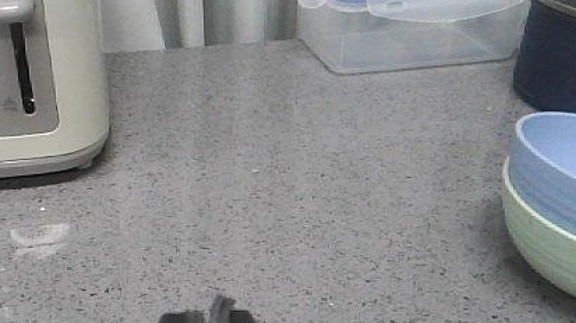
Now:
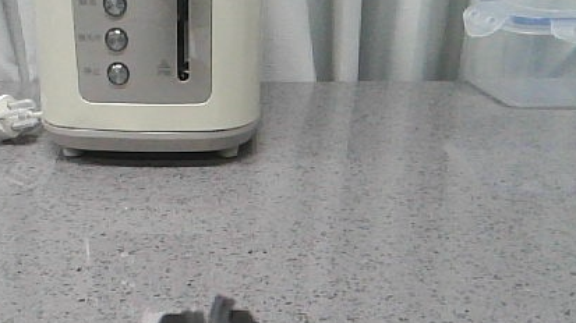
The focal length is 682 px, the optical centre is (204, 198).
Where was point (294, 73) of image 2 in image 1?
[143, 41]
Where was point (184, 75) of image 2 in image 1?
[30, 109]
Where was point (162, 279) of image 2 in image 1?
out of view
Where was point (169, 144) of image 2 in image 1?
[24, 169]
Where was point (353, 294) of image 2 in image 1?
out of view
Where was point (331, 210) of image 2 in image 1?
[177, 229]
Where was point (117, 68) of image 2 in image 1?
out of view
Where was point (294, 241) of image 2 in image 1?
[145, 273]
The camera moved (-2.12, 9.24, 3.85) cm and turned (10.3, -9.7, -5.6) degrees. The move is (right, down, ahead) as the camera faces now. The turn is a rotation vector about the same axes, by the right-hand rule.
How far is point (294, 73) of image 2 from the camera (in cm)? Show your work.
Match in image 1: (143, 41)
Lens distortion: small
With the camera's turn undone = (143, 41) rotated by (-10.3, 9.7, 5.6) degrees = (268, 167)
Shift in y = 167 - 73 = 94 px
Pixels from centre = 167 - 198 = -31 px
Depth = (focal length * move down - pixels from centre * move ahead) / shift = (682 * 9.24 - (-31) * 3.85) / 94 = (6301.68 - (-119.35)) / 94 = 6421.03 / 94 = 68.3 cm
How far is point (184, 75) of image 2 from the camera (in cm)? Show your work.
Match in image 1: (30, 109)
Lens distortion: small
With the camera's turn undone = (30, 109) rotated by (-10.3, 9.7, 5.6) degrees = (153, 223)
Shift in y = 223 - 75 = 148 px
Pixels from centre = 223 - 198 = 25 px
Depth = (focal length * move down - pixels from centre * move ahead) / shift = (682 * 9.24 - 25 * 3.85) / 148 = (6301.68 - 96.25) / 148 = 6205.43 / 148 = 41.9 cm
